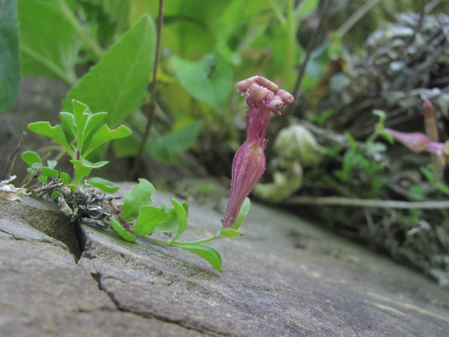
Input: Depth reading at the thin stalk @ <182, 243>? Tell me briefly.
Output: About 10.0 centimetres.
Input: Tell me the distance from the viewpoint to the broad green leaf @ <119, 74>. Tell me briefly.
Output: The depth is 14.5 centimetres.
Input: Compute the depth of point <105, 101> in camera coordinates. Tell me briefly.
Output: 14.8 centimetres or so.
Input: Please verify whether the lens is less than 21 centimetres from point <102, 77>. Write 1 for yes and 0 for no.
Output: 1
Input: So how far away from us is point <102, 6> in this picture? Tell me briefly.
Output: The depth is 19.5 centimetres.
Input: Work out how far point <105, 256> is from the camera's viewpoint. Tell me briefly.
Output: Roughly 9.1 centimetres.
